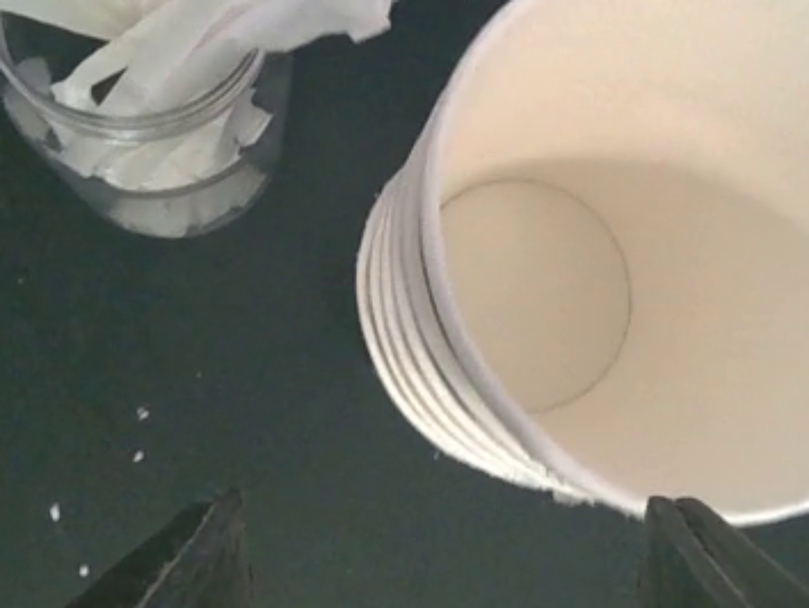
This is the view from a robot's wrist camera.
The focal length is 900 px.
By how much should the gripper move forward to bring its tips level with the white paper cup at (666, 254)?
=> 124 millimeters forward.
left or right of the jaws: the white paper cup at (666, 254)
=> From what I can see, right.
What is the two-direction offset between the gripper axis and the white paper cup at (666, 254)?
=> It's 55 millimeters right and 29 millimeters down in the gripper's frame.
